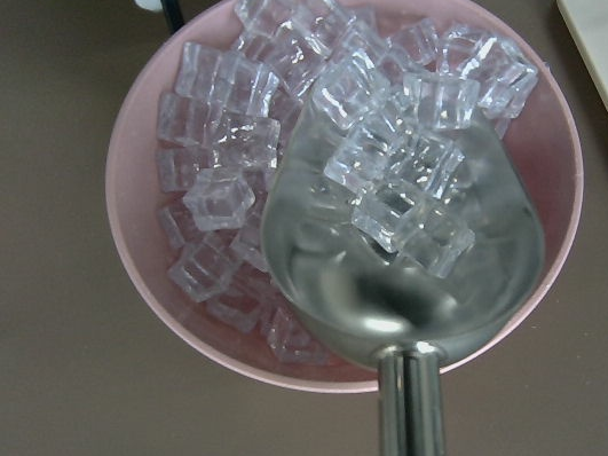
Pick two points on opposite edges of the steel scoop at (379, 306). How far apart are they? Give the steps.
Physical size ≈ 5.9 cm
Edge pixels: (270, 269), (486, 343)
Size in pixels = √((486 − 270)² + (343 − 269)²) = 228 px
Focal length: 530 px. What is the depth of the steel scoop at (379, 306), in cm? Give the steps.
Depth = focal length × physical size ÷ size in pixels = 530 × 5.9 ÷ 228 = 13.7 cm
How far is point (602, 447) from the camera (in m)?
0.28
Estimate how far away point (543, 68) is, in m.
0.24
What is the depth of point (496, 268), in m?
0.14
